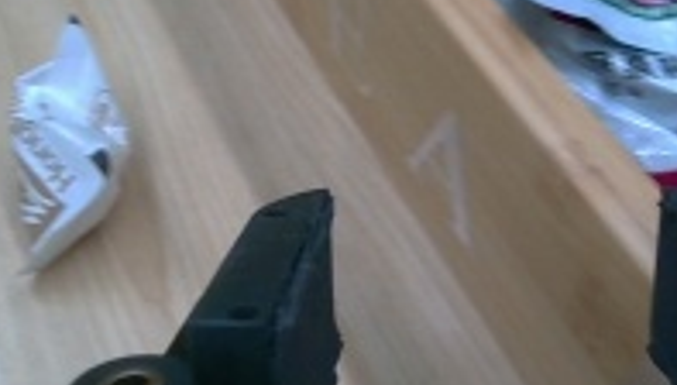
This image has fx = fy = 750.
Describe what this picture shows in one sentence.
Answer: A robot gripper's black fingers hover over a light wooden surface with a crumpled white packet on the left, beside a wooden wall with a pale mark on it and shiny packaging beyond.
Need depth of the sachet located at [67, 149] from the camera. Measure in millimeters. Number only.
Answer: 191
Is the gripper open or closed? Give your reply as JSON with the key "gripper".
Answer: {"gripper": "open"}
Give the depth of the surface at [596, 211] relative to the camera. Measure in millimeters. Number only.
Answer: 119
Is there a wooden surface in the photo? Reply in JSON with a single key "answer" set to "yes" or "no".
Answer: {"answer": "yes"}
